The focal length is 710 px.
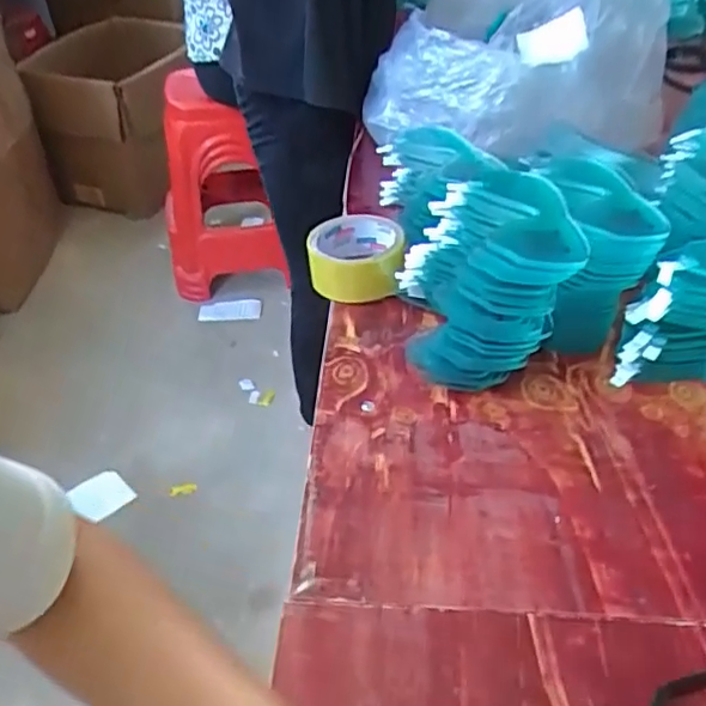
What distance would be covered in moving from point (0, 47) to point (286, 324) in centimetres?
109.3

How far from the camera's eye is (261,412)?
5.135ft

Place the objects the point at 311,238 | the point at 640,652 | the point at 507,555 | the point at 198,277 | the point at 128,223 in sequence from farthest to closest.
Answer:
the point at 128,223 → the point at 198,277 → the point at 311,238 → the point at 507,555 → the point at 640,652

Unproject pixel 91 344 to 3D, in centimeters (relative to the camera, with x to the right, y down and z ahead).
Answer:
(-69.2, -2.4, 186.8)

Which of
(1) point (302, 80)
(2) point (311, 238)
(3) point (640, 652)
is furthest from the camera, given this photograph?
(1) point (302, 80)

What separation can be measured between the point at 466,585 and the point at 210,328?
4.691 feet

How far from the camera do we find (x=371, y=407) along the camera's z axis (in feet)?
1.835

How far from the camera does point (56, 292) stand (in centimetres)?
191.0

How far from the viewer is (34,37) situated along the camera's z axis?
2471mm

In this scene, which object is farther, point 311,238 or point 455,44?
point 455,44

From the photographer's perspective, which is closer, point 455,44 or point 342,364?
point 342,364

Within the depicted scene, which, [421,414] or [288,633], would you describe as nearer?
[288,633]

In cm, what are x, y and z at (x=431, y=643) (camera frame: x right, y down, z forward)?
(4.6, 16.8, 41.0)

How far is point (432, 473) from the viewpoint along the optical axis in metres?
0.507

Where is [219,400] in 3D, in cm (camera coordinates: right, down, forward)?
(-31.2, 11.0, 165.1)

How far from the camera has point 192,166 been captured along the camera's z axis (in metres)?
1.643

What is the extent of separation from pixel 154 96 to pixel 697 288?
63.93 inches

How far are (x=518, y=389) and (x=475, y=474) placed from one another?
10.3 centimetres

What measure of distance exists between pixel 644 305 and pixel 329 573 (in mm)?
319

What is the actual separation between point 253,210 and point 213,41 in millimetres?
639

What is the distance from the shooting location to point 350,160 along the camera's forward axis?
94.3 centimetres

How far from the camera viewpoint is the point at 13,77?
6.216 ft

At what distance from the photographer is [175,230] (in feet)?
5.930
